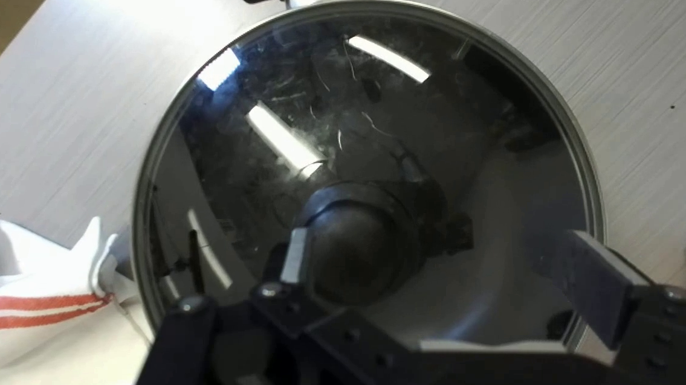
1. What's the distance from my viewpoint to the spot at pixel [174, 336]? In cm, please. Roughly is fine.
I'd estimate 10 centimeters.
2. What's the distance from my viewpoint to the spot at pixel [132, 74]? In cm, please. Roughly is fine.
I'd estimate 35 centimeters.
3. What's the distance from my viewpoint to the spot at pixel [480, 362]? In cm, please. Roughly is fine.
I'd estimate 9 centimeters.
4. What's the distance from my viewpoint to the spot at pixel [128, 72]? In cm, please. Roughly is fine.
I'd estimate 35 centimeters.
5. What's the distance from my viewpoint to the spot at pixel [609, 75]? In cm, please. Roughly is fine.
I'd estimate 31 centimeters.
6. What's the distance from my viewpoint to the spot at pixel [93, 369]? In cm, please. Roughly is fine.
I'd estimate 36 centimeters.
